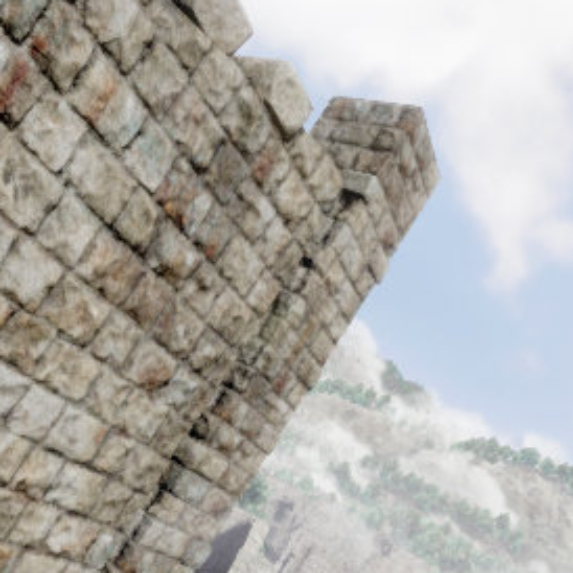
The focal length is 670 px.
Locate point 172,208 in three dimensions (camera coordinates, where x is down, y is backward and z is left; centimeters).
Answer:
(-67, -626, 106)

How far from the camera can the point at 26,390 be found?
217 inches

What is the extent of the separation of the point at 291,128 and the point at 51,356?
3338 mm

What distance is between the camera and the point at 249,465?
8.01 m

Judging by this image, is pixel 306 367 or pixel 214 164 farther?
pixel 306 367

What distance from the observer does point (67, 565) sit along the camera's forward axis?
21.1 feet

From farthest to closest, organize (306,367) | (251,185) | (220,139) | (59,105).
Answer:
(306,367), (251,185), (220,139), (59,105)

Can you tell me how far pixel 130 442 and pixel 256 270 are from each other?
7.52 ft

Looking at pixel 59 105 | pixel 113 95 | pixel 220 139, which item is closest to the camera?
pixel 59 105

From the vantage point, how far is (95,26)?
521 cm

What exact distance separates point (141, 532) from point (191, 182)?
3.70 m

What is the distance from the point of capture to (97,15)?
520 cm

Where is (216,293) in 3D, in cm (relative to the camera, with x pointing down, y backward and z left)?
(12, -704, 76)

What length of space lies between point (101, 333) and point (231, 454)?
8.14ft

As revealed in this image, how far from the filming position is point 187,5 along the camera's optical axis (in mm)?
5859

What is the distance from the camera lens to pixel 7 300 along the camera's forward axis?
517cm

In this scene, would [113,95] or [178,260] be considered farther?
[178,260]

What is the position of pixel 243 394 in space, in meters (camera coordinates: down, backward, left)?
(1.24, -7.46, 0.51)

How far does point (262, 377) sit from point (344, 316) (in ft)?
5.06

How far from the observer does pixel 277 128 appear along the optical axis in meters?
7.05

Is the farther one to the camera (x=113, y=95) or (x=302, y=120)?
(x=302, y=120)

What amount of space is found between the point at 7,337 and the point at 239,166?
2.79 m

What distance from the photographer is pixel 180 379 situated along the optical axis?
275 inches
